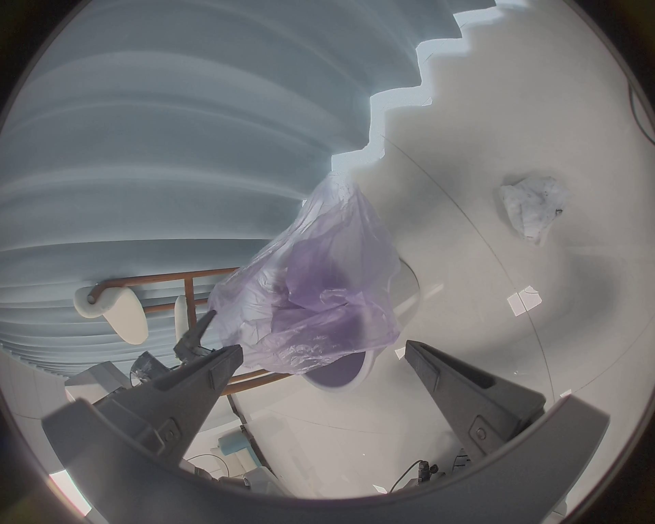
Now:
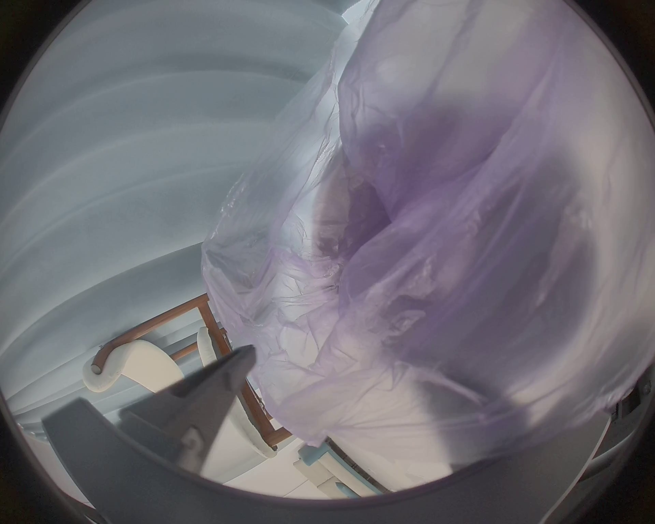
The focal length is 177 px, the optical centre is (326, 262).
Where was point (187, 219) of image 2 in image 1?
[201, 219]
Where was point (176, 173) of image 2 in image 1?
[204, 184]
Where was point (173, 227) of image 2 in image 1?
[190, 222]
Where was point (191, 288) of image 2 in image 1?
[184, 264]
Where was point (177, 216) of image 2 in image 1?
[195, 215]
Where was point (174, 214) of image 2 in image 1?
[193, 212]
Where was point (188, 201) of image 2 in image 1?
[206, 207]
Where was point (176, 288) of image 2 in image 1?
[174, 260]
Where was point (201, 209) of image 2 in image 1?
[213, 215]
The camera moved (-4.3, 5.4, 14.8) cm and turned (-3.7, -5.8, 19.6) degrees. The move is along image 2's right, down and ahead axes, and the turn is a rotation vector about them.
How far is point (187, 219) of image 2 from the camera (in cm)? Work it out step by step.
Same point in image 1: (201, 219)
Lens distortion: too large to triangulate
Depth ~ 28.1 cm
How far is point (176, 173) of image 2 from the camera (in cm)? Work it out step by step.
Same point in image 1: (204, 184)
Lens distortion: too large to triangulate
Depth ~ 25.1 cm
